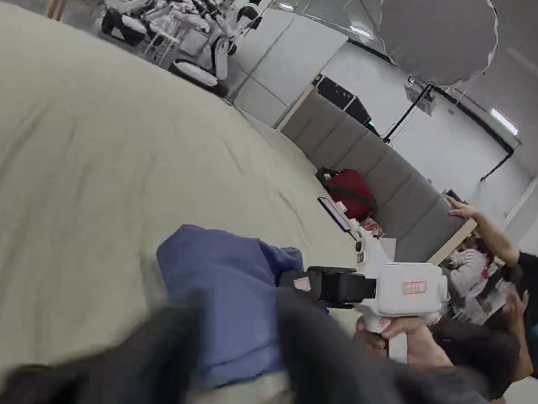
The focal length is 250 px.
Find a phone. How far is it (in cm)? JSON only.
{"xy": [326, 202], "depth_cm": 87.7}
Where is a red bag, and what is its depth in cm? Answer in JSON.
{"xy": [346, 186], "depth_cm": 101.5}
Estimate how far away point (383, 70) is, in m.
6.174
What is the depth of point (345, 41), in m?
2.535
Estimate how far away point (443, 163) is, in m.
5.126
